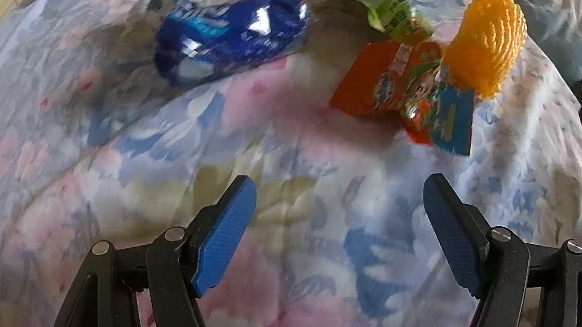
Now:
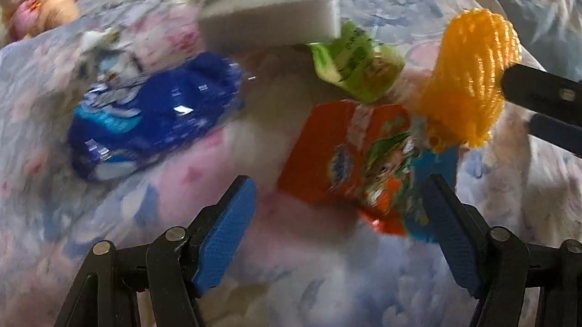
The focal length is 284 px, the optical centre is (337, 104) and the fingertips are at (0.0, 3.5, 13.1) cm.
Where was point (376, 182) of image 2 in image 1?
[413, 98]
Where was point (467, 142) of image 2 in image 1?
[480, 93]
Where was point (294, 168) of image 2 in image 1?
[345, 91]
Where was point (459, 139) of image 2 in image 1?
[475, 86]
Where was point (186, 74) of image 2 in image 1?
[267, 4]
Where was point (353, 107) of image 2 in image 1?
[397, 45]
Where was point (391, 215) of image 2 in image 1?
[422, 131]
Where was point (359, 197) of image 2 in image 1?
[400, 109]
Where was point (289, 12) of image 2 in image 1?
out of view
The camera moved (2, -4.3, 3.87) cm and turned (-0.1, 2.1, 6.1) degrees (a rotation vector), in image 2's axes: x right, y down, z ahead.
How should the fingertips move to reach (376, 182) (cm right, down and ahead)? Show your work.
In image 1: (413, 98)
Lens distortion: small
Corrected for the turn = (413, 98) rotated by (0.1, -2.1, -6.1) degrees = (401, 90)
Parallax in y = 90 - 182 = -92 px
Pixels from centre = 90 - 104 = -14 px
Depth = (focal length * move down - pixels from centre * move ahead) / parallax = (284 * (-4.3) - (-14) * 3.87) / (-92) = (-1221.2 - (-54.18)) / (-92) = -1167.02 / (-92) = 12.7 cm
Right of the camera = (x - centre x) * depth / focal length = (376 - 337) * 12.7 / 284 = 1.7 cm
Down from the camera = (y - centre y) * depth / focal length = (182 - 104) * 12.7 / 284 = 3.5 cm
Offset = (right, down, depth) - fingertips = (1.7, 3.5, 12.7) - (0.0, 3.5, 13.1) = (1.7, 0.0, -0.4) cm
Between the fingers? yes
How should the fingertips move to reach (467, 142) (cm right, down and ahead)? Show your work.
In image 1: (480, 93)
Lens distortion: too large to triangulate
Estimated depth ≈ 15.4 cm
Right of the camera ≈ 7.7 cm
Down from the camera ≈ 2.2 cm
Offset = (right, down, depth) - fingertips = (7.7, 2.2, 15.4) - (0.0, 3.5, 13.1) = (7.7, -1.3, 2.3) cm
Between the fingers? no
